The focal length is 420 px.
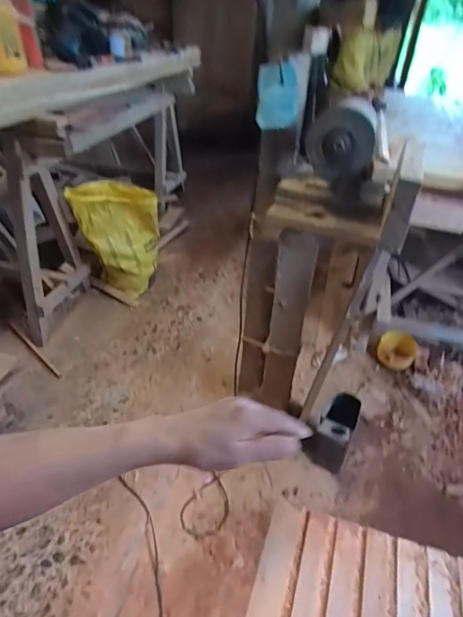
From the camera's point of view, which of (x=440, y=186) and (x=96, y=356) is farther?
(x=96, y=356)

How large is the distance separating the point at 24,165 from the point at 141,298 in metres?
0.81

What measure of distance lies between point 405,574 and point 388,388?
151.1 cm

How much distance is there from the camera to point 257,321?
1.50m

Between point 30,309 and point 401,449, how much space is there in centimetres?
159.9

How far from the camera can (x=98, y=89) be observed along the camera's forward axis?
1.70 m

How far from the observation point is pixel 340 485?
1479 millimetres

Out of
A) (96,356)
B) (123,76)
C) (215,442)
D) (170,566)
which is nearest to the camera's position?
(215,442)

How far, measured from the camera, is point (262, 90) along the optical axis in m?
1.01

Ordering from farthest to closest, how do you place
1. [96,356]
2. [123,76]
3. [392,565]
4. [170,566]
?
1. [123,76]
2. [96,356]
3. [170,566]
4. [392,565]

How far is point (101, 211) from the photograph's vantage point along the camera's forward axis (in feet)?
5.71

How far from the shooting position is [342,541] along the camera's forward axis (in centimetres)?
46.0

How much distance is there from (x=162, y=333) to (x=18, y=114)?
1.00 metres

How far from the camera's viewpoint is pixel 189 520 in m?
1.35

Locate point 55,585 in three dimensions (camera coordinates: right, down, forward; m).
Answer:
(-0.455, 0.717, 1.073)

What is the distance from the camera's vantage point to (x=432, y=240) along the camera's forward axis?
7.201ft

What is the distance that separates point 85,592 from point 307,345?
1.34m

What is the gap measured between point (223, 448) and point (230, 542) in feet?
3.56

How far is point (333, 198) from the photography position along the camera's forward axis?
3.285 ft

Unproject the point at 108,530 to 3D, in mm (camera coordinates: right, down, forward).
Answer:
(-353, 639, 1194)

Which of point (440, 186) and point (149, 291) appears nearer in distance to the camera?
point (440, 186)

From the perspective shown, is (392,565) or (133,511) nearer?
(392,565)

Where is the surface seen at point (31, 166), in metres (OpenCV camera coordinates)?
(-0.694, -0.494, 1.441)
